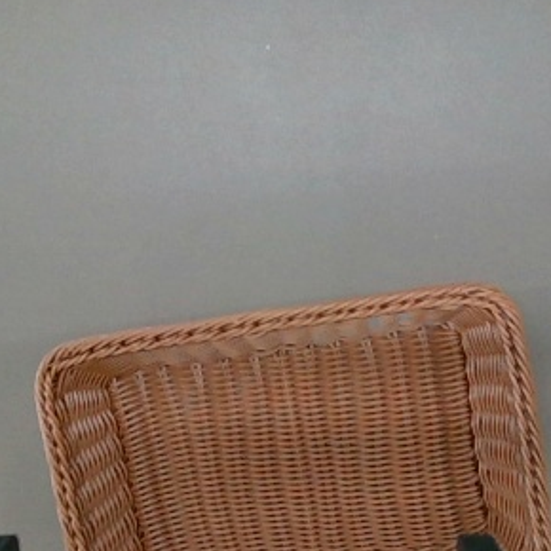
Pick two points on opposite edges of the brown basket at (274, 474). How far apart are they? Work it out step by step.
Physical span ≈ 34.1 cm
Edges: (59, 509), (539, 444)
Span in the image = √((539 − 59)² + (509 − 444)²) = 484 px
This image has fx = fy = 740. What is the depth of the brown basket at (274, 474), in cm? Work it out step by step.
Distance = focal length × physical span ÷ span in the image = 740 × 34.1 ÷ 484 = 52.1 cm
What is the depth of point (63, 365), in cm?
51.6
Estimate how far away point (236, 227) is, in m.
0.56
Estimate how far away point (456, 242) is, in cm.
55.2
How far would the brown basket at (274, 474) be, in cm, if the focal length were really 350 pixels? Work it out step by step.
Distance = focal length × physical span ÷ span in the image = 350 × 34.1 ÷ 484 = 24.7 cm
